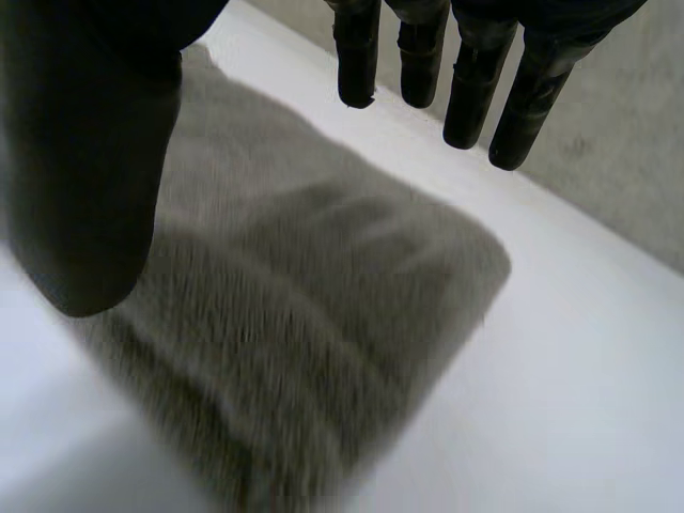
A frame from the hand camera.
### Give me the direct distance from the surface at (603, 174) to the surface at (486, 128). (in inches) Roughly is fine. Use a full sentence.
Between the surface at (603, 174) and the surface at (486, 128), the distance is 7 inches.

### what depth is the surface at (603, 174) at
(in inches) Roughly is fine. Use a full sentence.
From the viewpoint of this photo, the surface at (603, 174) is 23 inches away.

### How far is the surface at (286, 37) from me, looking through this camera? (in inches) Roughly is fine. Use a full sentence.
The estimated depth of the surface at (286, 37) from the camera is 27 inches.

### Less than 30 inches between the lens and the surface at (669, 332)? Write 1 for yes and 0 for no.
1

